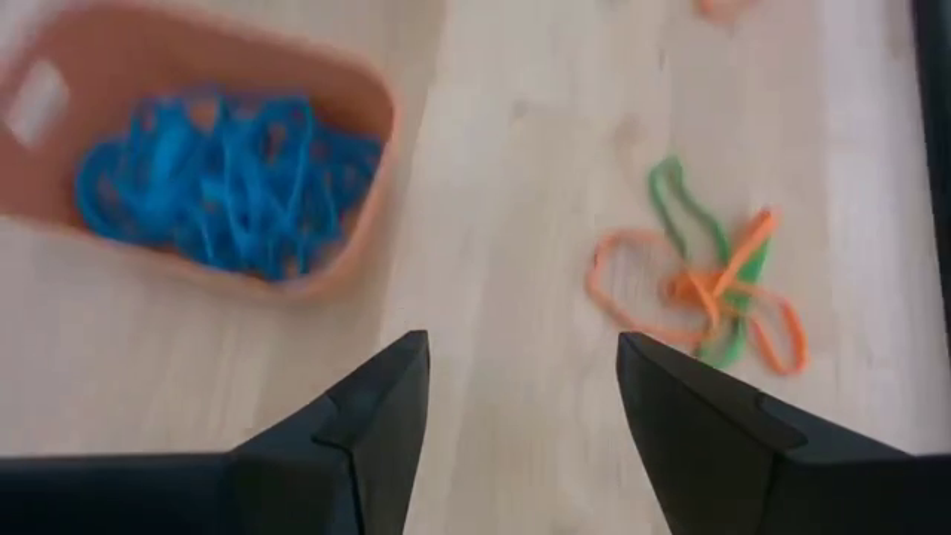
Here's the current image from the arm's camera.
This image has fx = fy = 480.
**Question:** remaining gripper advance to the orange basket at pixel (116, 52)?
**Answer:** 14.3 centimeters

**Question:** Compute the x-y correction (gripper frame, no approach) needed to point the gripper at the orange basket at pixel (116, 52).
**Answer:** left 17.6 centimeters, up 7.2 centimeters

